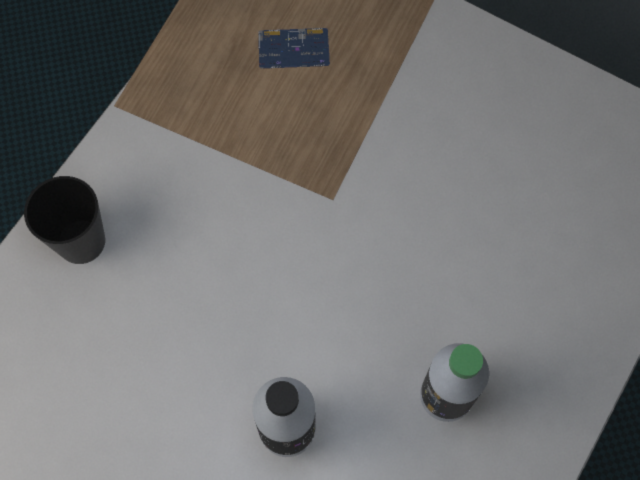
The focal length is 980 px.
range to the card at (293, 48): 119.6 cm
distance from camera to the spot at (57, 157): 195.3 cm
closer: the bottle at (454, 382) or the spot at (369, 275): the bottle at (454, 382)
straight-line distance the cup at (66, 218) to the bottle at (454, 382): 47.6 cm
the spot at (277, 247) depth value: 110.4 cm
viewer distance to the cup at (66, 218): 109.7 cm
